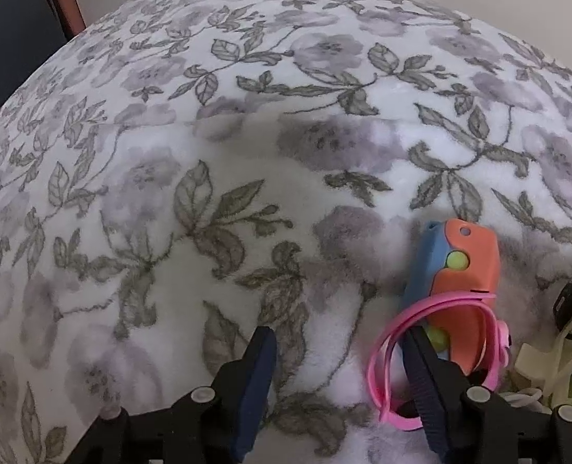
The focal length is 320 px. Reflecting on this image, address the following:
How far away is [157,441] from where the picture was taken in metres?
0.06

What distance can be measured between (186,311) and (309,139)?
121mm

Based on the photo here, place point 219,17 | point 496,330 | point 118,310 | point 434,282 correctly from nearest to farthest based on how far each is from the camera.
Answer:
point 496,330 → point 434,282 → point 118,310 → point 219,17

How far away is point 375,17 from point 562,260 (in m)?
0.29

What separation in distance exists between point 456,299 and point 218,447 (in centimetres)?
9.8

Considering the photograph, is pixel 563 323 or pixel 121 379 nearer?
pixel 563 323

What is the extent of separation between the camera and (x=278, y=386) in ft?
0.43

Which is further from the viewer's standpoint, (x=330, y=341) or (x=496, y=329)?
(x=330, y=341)

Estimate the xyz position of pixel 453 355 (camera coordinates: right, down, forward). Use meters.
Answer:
(0.067, 0.050, 0.110)

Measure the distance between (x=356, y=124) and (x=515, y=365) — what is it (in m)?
0.17

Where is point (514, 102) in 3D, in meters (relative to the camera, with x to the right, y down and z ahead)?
(0.181, -0.112, 0.197)

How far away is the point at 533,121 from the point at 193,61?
301 millimetres

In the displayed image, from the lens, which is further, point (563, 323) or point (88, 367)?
point (88, 367)

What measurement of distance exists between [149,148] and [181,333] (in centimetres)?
13.5

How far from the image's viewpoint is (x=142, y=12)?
15.29 inches

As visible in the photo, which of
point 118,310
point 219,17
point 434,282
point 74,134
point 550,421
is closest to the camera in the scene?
point 550,421

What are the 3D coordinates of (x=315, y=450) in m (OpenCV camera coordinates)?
(0.010, 0.095, 0.117)

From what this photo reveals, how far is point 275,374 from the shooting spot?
13.5 cm

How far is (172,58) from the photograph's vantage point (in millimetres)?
279

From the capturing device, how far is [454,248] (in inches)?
5.15

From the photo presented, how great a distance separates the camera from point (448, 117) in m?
0.19

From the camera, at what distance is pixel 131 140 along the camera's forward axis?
8.76 inches

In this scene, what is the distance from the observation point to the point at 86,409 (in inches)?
5.32
